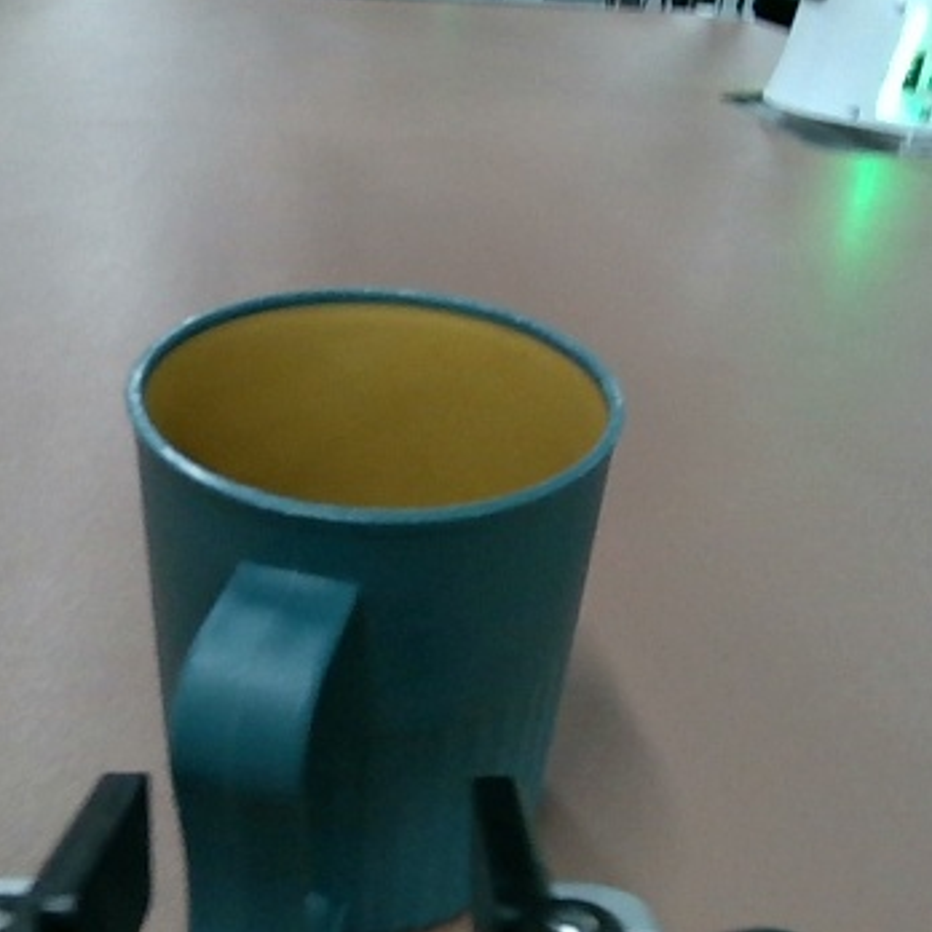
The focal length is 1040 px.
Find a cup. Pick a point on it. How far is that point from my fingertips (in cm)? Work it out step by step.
Where the fingertips would meet: at (307, 824), depth ≈ 16.4 cm
Cup: at (373, 467), depth ≈ 21.4 cm
Forward = object depth - fingertip depth = 21.4 - 16.4 = 5.0 cm
Right of the fingertips ≈ 1.1 cm
Down from the fingertips ≈ -5.5 cm
Distance = √(forward² + right² + down²) = √(5.0² + 1.1² + (-5.5)²) = 7.5 cm
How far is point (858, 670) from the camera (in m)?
0.253
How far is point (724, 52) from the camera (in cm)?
112.1
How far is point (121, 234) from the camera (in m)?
0.507
